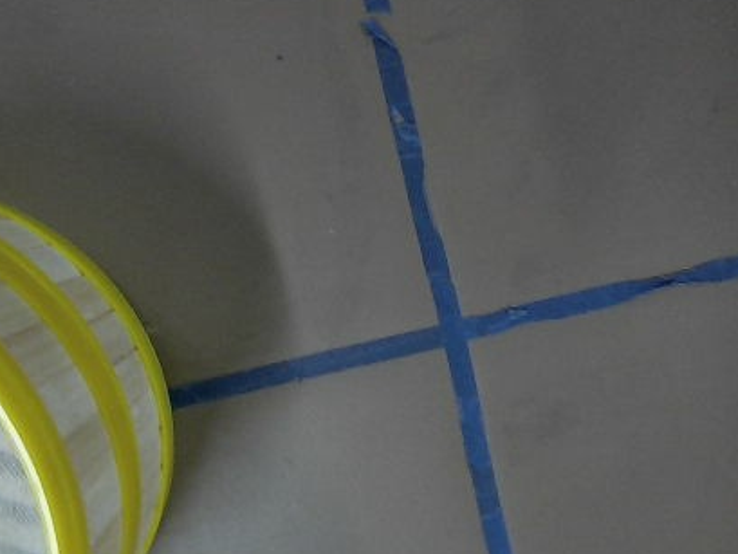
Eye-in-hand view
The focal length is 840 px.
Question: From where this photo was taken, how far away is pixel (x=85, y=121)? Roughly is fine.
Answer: About 347 mm

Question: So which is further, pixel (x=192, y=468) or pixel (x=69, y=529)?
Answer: Pixel (x=192, y=468)

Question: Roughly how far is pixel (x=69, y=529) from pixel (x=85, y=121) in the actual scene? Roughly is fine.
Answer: About 174 mm

